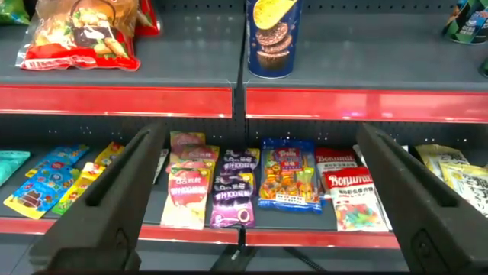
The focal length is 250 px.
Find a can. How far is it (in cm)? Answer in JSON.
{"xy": [273, 14], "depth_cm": 29.0}
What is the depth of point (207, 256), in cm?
93.3
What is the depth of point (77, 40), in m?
0.362
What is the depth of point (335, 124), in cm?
75.6
